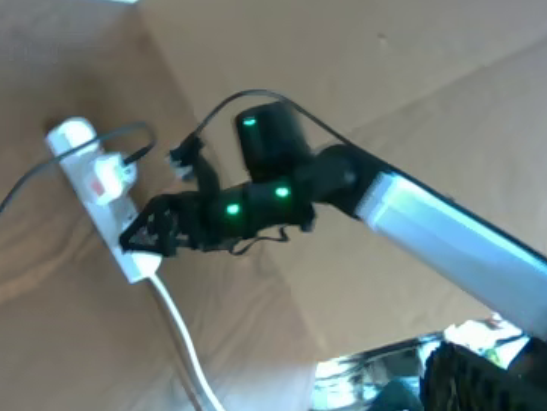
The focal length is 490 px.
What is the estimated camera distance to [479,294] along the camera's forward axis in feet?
1.468

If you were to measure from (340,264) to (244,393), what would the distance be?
0.345m

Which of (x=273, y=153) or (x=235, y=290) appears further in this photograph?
(x=235, y=290)

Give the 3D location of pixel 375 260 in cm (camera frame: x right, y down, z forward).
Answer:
(18.3, 10.1, 95.5)

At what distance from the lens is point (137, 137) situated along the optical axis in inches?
28.50

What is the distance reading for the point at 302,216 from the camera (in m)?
0.518

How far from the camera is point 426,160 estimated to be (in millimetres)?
882

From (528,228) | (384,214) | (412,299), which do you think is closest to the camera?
(384,214)

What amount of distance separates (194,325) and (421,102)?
1.708 feet

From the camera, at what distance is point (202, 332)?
0.674 meters

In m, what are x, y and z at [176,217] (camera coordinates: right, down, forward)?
(-0.106, 0.013, 0.526)

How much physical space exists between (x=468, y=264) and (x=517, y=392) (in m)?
0.394

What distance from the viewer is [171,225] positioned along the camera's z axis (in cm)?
51.6

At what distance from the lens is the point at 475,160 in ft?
2.838

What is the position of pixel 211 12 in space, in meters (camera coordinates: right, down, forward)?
(-0.114, -0.352, 0.886)

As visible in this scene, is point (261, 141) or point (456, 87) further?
point (456, 87)

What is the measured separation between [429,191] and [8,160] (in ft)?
1.355

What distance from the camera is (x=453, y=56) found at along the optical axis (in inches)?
32.64

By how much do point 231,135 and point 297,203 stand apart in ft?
1.543

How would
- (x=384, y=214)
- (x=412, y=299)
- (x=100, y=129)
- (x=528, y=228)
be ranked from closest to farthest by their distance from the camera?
(x=384, y=214) < (x=100, y=129) < (x=528, y=228) < (x=412, y=299)

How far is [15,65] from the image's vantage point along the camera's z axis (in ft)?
1.767

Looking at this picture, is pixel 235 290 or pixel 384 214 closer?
pixel 384 214

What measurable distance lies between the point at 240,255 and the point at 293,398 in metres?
0.254
